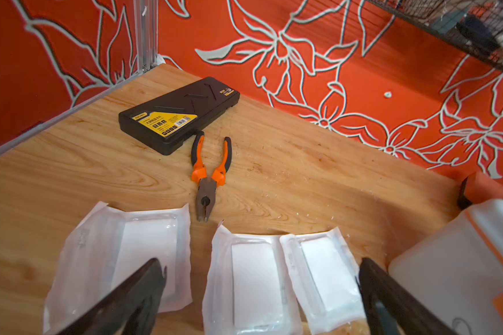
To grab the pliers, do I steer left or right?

left

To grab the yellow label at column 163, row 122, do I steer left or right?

left

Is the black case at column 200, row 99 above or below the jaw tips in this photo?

above

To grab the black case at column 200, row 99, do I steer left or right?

left

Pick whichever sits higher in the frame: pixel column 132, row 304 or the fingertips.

the fingertips

